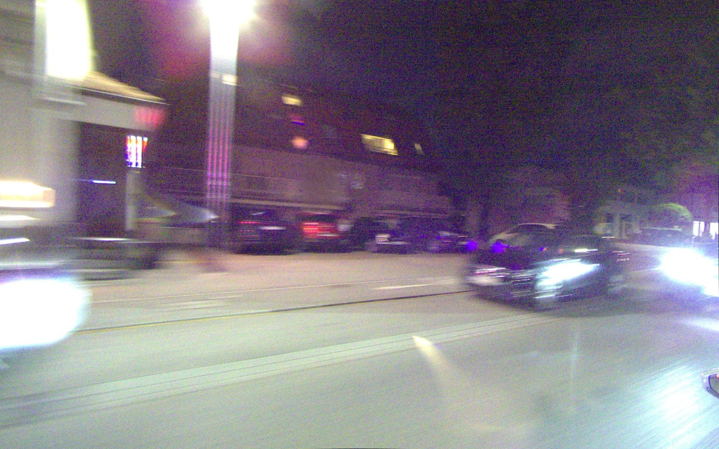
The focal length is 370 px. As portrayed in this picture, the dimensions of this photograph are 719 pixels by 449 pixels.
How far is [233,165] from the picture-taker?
19.9 meters

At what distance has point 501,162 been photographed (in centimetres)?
1900

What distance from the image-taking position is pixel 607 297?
8049 mm

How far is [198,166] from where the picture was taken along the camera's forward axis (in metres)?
19.9

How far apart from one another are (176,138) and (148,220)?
10026mm

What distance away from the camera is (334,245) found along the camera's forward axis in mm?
14743

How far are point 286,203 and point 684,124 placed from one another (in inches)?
663

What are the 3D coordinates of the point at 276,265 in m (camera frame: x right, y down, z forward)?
(-2.26, 0.98, 9.75)

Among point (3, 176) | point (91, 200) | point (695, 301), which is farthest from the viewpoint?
point (91, 200)

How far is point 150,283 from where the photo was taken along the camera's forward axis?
7.24 metres

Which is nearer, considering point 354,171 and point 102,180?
point 102,180

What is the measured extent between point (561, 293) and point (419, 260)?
536 centimetres

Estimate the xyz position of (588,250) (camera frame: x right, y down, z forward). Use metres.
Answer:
(4.74, 0.46, 7.72)

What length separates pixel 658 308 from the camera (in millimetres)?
7037

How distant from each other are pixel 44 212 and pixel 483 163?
1717 cm

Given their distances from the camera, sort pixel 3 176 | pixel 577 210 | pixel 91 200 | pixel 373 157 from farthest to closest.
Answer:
1. pixel 373 157
2. pixel 577 210
3. pixel 91 200
4. pixel 3 176

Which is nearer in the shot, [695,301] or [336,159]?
[695,301]

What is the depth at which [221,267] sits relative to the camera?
29.5ft

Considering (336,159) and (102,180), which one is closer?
(102,180)

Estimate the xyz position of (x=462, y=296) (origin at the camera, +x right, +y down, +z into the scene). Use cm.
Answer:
(205, 136, 754)

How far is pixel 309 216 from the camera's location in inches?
541

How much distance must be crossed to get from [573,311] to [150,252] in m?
8.99

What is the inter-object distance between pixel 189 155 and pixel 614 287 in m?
22.7
